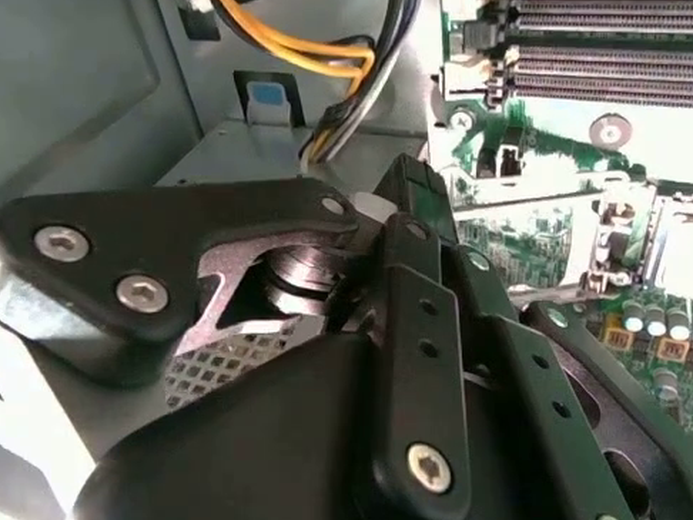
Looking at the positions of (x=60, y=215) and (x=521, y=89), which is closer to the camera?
(x=60, y=215)

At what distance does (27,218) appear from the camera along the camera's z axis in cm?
7.4

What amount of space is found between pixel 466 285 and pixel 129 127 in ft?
0.451

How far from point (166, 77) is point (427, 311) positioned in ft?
0.506

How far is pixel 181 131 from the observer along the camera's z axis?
220 mm

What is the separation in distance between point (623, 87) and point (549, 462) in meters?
0.105

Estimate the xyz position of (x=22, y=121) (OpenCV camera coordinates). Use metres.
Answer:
(-0.089, -0.038, 0.156)

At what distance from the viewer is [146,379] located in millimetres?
73

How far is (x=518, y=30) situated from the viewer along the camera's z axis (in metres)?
0.140

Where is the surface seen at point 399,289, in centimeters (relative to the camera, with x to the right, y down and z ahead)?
(0.9, 0.5, 9.5)

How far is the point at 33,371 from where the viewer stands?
69 millimetres

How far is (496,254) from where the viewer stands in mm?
197

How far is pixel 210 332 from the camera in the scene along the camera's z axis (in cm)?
9.4

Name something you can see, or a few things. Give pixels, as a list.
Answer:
- loose cables (285,39)

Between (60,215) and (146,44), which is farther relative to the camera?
(146,44)

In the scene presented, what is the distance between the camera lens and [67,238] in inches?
2.93

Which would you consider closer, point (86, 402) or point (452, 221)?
point (86, 402)

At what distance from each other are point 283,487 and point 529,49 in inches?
4.80
